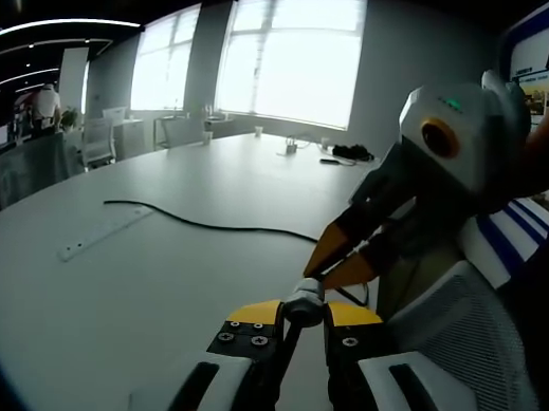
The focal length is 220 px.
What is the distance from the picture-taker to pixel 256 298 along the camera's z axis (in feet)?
1.118

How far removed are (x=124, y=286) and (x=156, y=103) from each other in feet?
13.727

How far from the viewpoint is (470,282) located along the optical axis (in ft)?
0.603

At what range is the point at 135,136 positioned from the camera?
3.053 metres

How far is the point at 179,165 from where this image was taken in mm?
936

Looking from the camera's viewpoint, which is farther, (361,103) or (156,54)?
(156,54)

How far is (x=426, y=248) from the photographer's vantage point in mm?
129

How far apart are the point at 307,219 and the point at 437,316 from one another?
16.87 inches

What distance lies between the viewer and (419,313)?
0.809ft

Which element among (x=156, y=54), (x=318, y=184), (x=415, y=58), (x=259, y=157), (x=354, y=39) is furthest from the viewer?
(x=156, y=54)

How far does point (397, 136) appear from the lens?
1.955 meters

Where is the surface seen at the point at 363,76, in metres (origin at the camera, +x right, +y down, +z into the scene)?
(0.881, -1.346, 1.907)

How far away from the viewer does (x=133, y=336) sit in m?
0.231

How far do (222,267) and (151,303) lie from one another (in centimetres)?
15.1

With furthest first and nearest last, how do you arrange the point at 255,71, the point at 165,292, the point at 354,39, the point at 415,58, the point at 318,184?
the point at 255,71 → the point at 354,39 → the point at 415,58 → the point at 318,184 → the point at 165,292

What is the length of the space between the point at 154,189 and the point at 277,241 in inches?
18.43

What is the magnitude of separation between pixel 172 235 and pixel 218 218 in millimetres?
133

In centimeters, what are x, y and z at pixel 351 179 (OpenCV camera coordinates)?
(36.6, -12.7, 101.9)

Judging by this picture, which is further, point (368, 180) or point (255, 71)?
point (255, 71)

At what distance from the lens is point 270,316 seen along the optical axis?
9.3 centimetres

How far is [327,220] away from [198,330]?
17.63 inches

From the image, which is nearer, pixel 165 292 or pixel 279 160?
pixel 165 292

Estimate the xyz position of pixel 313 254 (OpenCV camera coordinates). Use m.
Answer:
(0.029, 0.037, 0.165)
